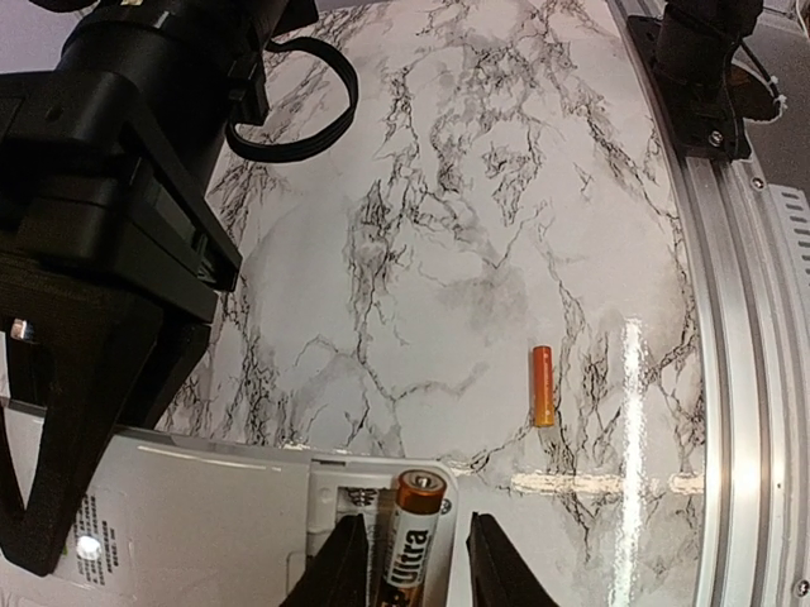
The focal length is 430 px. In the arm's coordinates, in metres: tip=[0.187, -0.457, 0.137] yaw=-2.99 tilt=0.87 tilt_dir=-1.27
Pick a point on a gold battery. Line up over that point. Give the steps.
Gold battery: pixel (408, 544)
Going straight down, the gripper lands at: (417, 534)
Gap right in the picture ≈ 0.001 m
Gap up in the picture ≈ -0.001 m
Picture right, in the arm's axes = (cos(yaw), sin(yaw)) = (cos(-2.99), sin(-2.99)) = (-0.989, -0.151)
Picture up, in the arm's axes = (-sin(yaw), cos(yaw)) = (0.151, -0.989)
Move = gap right × picture right + gap up × picture up = 0.001 × (-0.989, -0.151) + (-0.001) × (0.151, -0.989) = (-0.001, 0.001) m
Target = tip + move = (0.187, -0.457) + (-0.001, 0.001) = (0.186, -0.456) m
Distance to move = √((-0.001)² + 0.001²) = 0.001 m
Lined up before moving (within 0.02 m)? 0.001 < 0.02, so yes
